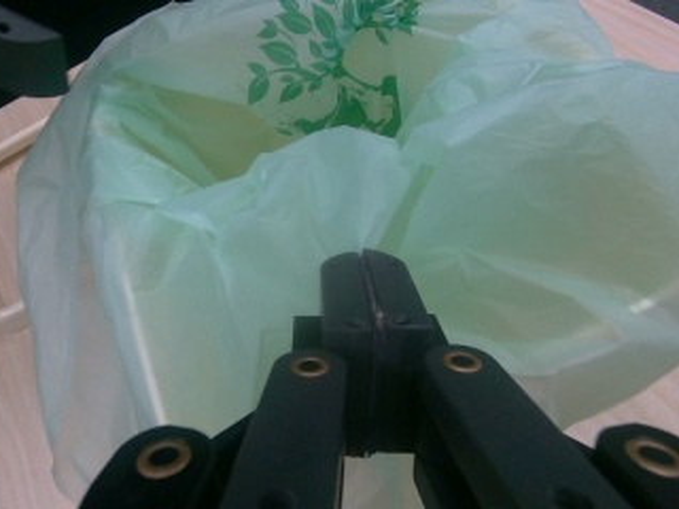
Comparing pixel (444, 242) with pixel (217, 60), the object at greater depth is pixel (217, 60).
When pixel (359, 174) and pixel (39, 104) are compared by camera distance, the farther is pixel (39, 104).
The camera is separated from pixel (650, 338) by 4.1 inches.
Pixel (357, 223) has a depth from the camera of 4.5 inches.
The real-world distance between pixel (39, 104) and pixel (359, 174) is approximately 15.4 inches.
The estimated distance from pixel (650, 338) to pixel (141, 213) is 5.0 inches.
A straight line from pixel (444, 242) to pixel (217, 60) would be 4.3 inches long.
